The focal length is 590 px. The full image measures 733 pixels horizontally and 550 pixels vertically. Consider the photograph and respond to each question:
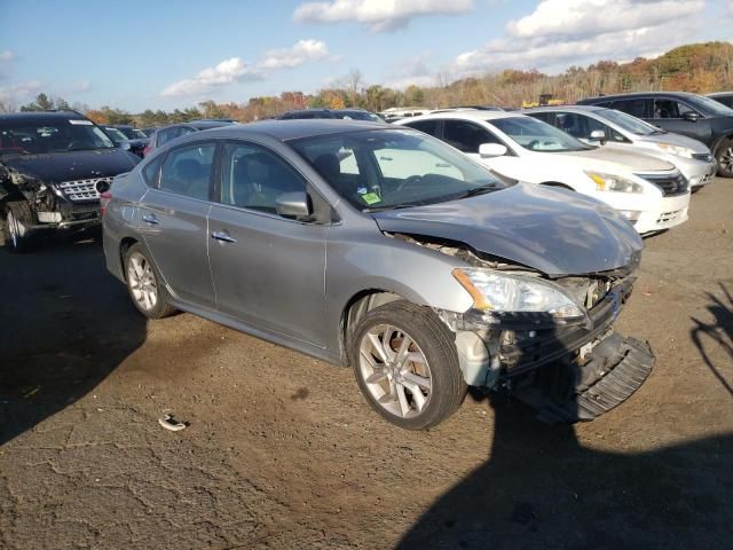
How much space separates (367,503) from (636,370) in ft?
6.23

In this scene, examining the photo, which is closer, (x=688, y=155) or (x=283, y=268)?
(x=283, y=268)

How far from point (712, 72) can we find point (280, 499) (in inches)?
1479

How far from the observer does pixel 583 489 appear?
9.38ft

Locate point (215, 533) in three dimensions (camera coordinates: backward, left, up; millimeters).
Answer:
(-2738, 695, -1192)

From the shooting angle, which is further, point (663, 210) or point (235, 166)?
point (663, 210)

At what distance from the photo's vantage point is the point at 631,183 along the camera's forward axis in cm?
688

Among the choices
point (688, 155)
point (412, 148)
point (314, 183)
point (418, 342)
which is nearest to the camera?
point (418, 342)

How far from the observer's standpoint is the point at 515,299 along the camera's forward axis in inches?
123

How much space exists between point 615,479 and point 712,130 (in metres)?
11.2

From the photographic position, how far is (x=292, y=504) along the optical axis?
2916 millimetres

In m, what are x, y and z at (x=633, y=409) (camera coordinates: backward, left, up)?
(-3.53, -1.59, -0.80)

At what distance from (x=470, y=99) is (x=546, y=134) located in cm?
3670

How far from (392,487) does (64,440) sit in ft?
6.73

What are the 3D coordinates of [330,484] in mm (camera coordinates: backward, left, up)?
(-3062, 186, -1079)

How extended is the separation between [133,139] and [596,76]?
26419 mm

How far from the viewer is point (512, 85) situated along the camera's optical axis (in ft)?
141

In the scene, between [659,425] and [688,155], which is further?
[688,155]

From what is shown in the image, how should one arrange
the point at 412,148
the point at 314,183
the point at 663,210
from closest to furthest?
the point at 314,183 → the point at 412,148 → the point at 663,210

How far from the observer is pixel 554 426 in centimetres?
336

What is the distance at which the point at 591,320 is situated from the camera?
10.8 feet

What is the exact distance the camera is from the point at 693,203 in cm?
973

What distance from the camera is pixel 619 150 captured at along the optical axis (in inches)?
321
